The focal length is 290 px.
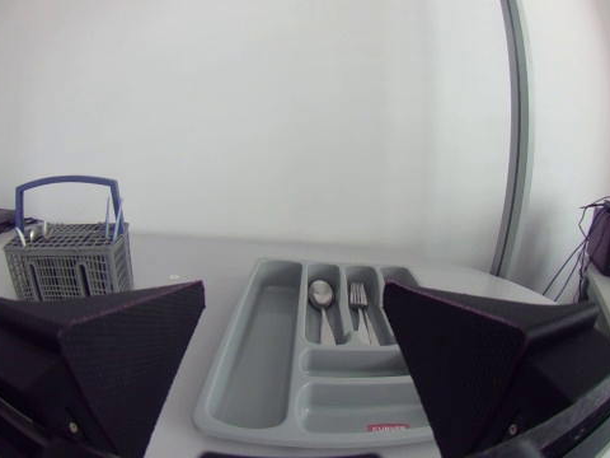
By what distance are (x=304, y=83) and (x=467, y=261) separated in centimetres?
76.5

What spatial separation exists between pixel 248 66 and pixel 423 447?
864 mm

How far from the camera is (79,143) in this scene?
0.718m

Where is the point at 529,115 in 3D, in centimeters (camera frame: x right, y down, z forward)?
(53.4, -25.8, 49.0)

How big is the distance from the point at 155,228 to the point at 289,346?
636 mm

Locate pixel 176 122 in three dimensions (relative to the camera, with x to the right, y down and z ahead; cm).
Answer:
(-36.7, -30.0, 72.6)

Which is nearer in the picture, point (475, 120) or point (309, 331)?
point (309, 331)

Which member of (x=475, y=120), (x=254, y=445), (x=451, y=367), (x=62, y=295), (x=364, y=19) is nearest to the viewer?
(x=451, y=367)

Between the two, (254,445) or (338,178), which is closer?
(254,445)

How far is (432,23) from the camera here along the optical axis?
66.5 cm

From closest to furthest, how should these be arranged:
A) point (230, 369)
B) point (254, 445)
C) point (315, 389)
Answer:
point (254, 445) → point (315, 389) → point (230, 369)

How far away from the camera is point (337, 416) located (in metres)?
0.249

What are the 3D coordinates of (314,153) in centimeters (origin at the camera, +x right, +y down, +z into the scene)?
(2.6, -20.5, 76.6)

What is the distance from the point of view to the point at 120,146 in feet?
2.406

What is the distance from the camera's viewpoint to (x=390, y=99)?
73.2 centimetres

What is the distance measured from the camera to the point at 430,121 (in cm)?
75.0

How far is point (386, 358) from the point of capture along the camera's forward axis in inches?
11.83

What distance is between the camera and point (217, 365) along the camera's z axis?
26.4 centimetres

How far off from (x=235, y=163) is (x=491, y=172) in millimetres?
802

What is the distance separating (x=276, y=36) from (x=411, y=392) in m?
0.842

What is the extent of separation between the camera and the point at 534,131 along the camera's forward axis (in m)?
0.503

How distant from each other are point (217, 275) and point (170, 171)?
0.383 m

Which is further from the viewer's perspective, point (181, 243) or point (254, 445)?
point (181, 243)
